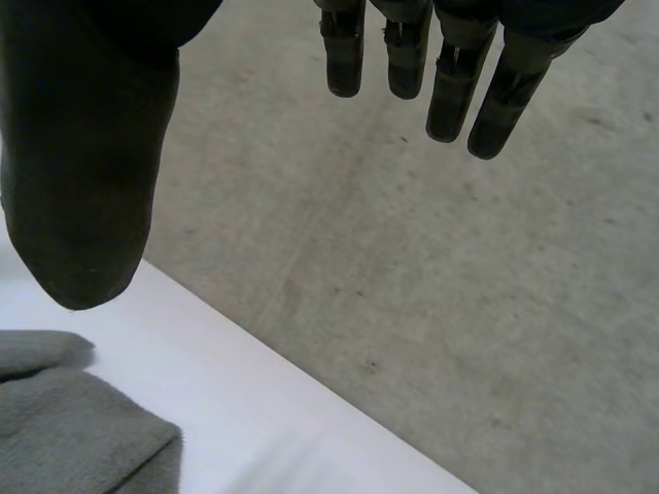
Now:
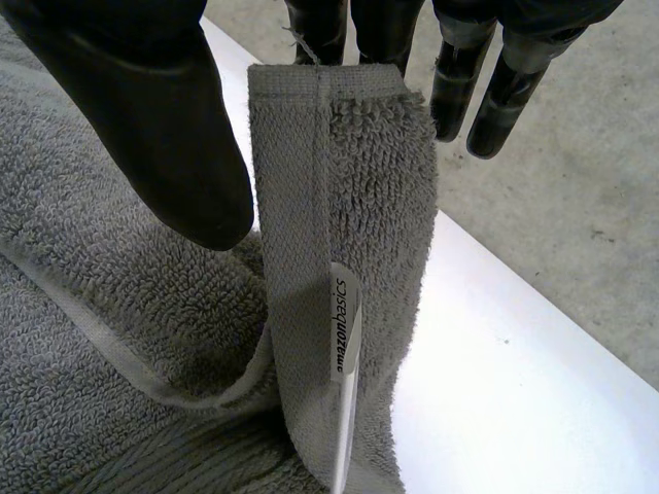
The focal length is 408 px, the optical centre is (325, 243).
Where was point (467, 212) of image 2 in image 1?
[388, 412]
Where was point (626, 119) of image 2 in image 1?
[493, 329]
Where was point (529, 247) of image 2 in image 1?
[446, 440]
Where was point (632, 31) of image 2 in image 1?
[479, 265]
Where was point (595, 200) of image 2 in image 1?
[487, 394]
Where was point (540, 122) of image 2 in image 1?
[430, 333]
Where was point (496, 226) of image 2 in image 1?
[415, 423]
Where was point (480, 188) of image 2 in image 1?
[394, 390]
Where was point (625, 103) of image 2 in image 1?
[489, 316]
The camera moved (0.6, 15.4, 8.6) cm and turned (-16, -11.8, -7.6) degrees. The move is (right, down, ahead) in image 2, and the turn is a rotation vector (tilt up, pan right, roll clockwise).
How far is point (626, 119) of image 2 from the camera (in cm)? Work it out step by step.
In image 1: (493, 329)
Lens distortion: small
Without the rotation = (493, 329) rotated by (16, 11.8, 7.6) degrees = (589, 246)
Disparity in y = 246 - 119 = 127 px
Pixels from centre = 246 - 243 = 3 px
Depth = (focal length · move down - pixels from centre · move ahead) / disparity = (408 · 15.4 - 3 · 8.6) / 127 = (6283.2 - 25.8) / 127 = 6257.4 / 127 = 49.3 cm
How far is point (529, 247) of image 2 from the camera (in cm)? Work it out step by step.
In image 1: (446, 440)
Lens distortion: small
Without the rotation = (446, 440) rotated by (16, 11.8, 7.6) degrees = (508, 342)
Disparity in y = 342 - 247 = 95 px
Pixels from centre = 342 - 243 = 99 px
Depth = (focal length · move down - pixels from centre · move ahead) / disparity = (408 · 15.4 - 99 · 8.6) / 95 = (6283.2 - 851.4) / 95 = 5431.8 / 95 = 57.2 cm
